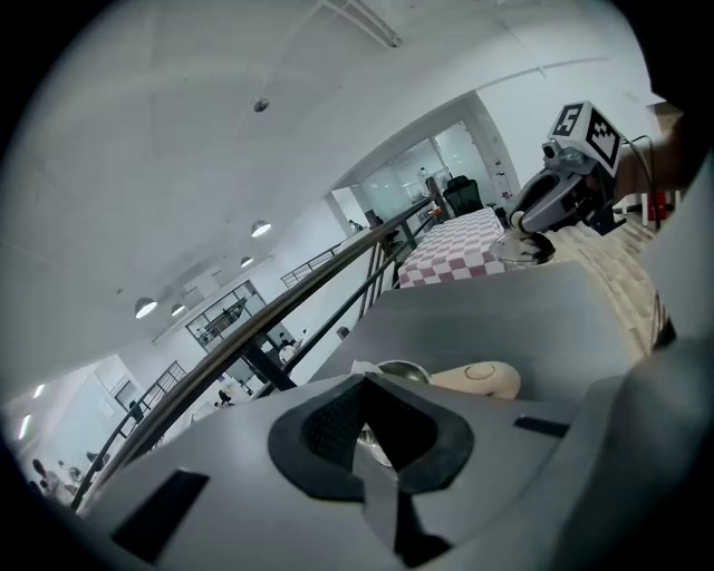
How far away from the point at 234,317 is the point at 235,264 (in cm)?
192.7

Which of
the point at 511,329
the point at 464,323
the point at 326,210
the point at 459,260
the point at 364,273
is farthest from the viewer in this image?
the point at 326,210

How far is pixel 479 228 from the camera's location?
97.6 cm

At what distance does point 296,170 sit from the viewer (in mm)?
2993

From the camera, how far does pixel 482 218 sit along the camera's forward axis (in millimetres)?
1120

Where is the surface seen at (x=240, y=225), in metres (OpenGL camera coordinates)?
(-3.089, 1.617, -3.666)

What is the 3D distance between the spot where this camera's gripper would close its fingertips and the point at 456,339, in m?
0.363

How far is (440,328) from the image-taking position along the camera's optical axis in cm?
44.5

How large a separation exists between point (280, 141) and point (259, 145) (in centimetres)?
38.3

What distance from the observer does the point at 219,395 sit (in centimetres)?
423.5

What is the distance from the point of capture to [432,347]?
0.404m

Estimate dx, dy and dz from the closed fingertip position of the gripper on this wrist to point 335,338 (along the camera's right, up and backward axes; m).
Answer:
(-0.379, -0.686, -2.305)

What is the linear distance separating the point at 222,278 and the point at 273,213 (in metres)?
2.971

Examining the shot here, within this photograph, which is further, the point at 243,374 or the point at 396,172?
the point at 243,374

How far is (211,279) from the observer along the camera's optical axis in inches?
173.65

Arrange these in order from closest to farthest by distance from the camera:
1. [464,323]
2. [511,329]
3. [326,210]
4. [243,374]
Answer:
[511,329], [464,323], [326,210], [243,374]

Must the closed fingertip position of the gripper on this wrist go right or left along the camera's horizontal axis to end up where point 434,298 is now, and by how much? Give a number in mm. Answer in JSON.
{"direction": "right", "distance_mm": 260}

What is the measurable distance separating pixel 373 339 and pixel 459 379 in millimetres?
437

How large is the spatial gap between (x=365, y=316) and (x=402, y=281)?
47.9 centimetres

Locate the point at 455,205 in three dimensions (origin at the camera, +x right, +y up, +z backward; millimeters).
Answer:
(1421, 1238, -2178)

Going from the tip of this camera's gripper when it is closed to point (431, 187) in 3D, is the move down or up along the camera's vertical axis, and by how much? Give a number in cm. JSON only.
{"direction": "up", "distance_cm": 165.3}

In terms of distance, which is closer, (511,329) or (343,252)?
(511,329)

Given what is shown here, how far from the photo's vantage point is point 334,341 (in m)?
2.376

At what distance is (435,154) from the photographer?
3.396 m

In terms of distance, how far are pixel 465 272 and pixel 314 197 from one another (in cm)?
426.4

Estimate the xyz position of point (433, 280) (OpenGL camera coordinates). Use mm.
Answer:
(436, 48, -962)

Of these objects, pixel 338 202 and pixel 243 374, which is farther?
pixel 243 374
